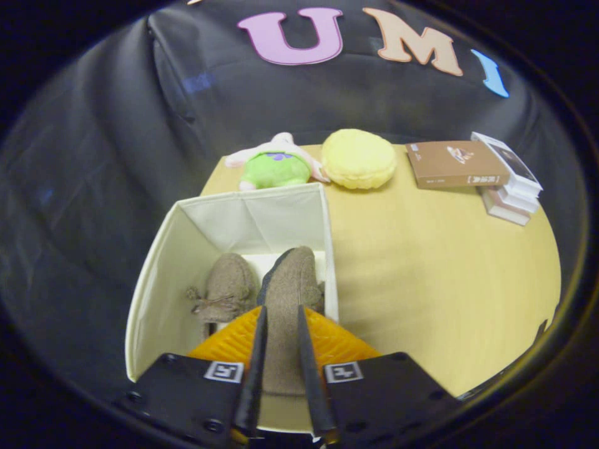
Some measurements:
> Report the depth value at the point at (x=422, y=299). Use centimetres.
27.2 centimetres
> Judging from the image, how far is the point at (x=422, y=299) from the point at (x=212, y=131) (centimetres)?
82.4 centimetres
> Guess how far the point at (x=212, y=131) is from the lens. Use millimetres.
629 millimetres
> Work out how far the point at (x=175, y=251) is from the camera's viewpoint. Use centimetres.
22.2 centimetres
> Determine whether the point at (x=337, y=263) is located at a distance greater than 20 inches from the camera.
No
